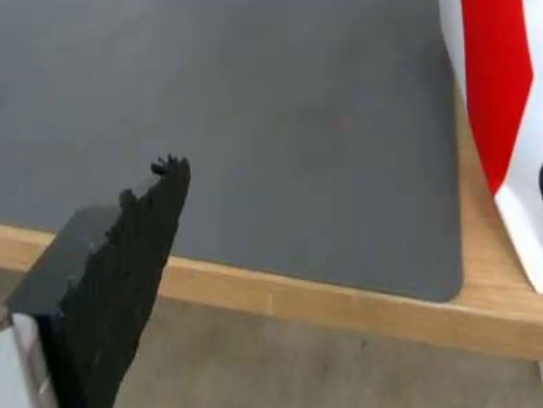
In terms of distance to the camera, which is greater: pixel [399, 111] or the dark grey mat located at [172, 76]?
The dark grey mat located at [172, 76]
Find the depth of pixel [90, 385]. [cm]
8.9 centimeters
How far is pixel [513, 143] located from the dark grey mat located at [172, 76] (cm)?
32.2 centimeters
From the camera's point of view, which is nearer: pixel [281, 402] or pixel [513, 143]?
Pixel [513, 143]
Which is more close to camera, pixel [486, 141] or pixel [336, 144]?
Pixel [486, 141]
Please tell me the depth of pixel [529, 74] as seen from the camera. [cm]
18.8 centimeters
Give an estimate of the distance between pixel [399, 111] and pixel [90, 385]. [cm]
31.6 centimeters
